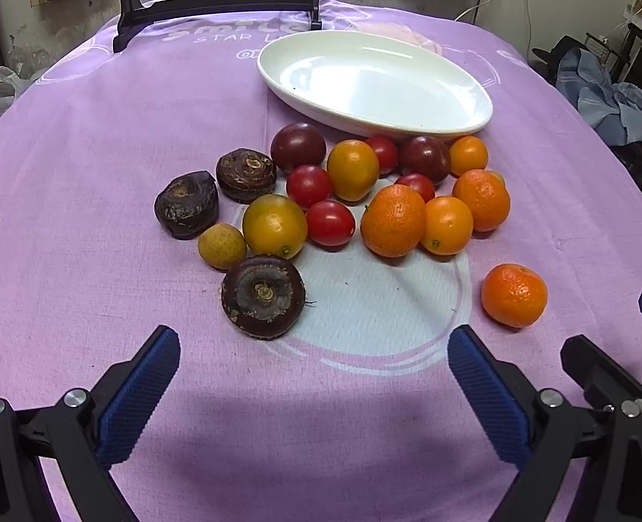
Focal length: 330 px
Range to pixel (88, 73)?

About 0.325 metres.

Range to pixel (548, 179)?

About 0.272 metres.

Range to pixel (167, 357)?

About 0.101 metres.

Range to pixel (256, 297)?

About 0.160 metres.

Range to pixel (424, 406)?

About 0.152 metres.

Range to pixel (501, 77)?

About 0.397 metres.

